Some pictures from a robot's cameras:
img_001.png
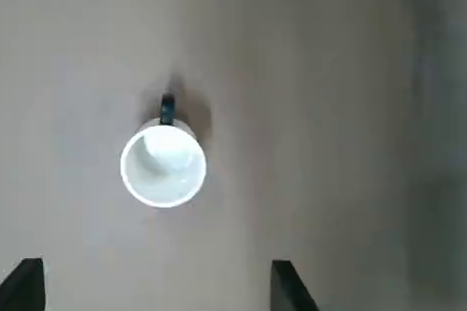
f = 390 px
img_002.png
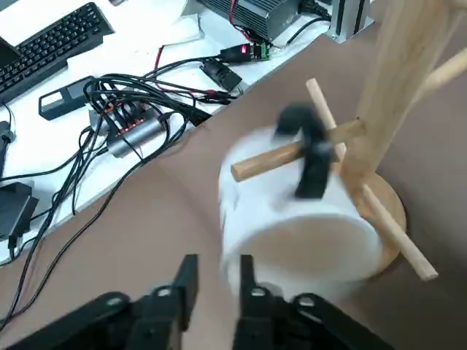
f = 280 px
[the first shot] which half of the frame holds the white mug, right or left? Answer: left
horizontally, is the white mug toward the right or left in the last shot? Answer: right
